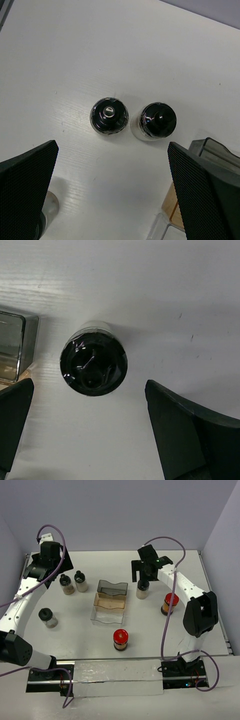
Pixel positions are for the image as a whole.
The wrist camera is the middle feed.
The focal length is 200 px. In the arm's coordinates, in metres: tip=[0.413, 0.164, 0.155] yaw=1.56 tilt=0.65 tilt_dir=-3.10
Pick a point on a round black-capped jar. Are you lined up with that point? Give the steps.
Round black-capped jar: at (93, 362)
Spot straight below the gripper: (90, 374)
Offset right in the image ~ 0.002 m
Offset up in the image ~ 0.011 m
Image right, in the arm's axes = (cos(yaw), sin(yaw)) = (cos(1.56), sin(1.56)) = (0.011, 1.000)
Image up, in the arm's axes = (-sin(yaw), cos(yaw)) = (-1.000, 0.011)
Move = offset right * image right + offset up * image up = 0.002 * (0.011, 1.000) + 0.011 * (-1.000, 0.011) = (-0.011, 0.002) m
Target = tip + move = (0.413, 0.164) + (-0.011, 0.002) = (0.402, 0.166) m
Length of the move = sqrt((-0.011)**2 + 0.002**2) = 0.011 m
Lined up (within 0.02 m)? 0.011 < 0.02, so yes
